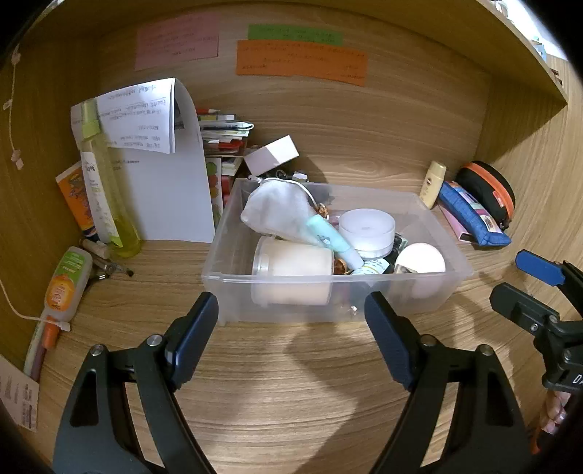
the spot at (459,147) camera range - 0.367m
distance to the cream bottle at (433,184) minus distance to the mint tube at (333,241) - 0.164m
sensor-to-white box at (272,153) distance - 0.293m
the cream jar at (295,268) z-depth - 0.183m
